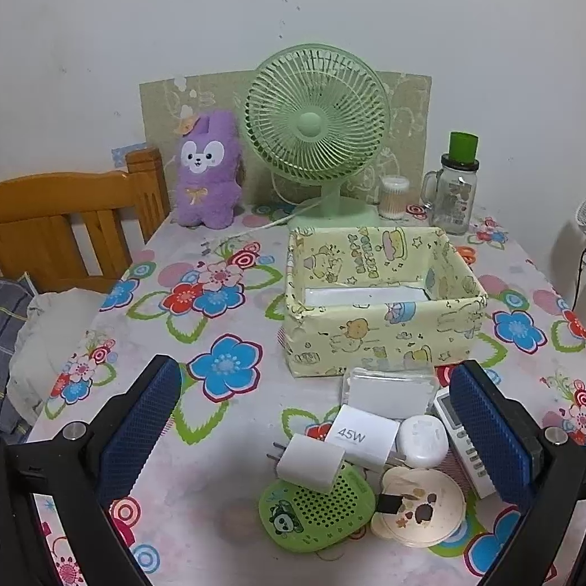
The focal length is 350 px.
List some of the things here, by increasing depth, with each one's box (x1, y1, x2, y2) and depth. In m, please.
bear shaped coaster: [371, 467, 466, 548]; 0.220 m
white power adapter: [276, 434, 345, 494]; 0.240 m
white remote control: [433, 387, 496, 499]; 0.258 m
white power adapter: [325, 405, 399, 472]; 0.264 m
green desk fan: [243, 44, 390, 227]; 0.436 m
glass bottle: [421, 132, 479, 235]; 0.589 m
purple plush toy: [175, 111, 241, 229]; 0.612 m
cotton swab container: [378, 176, 410, 219]; 0.649 m

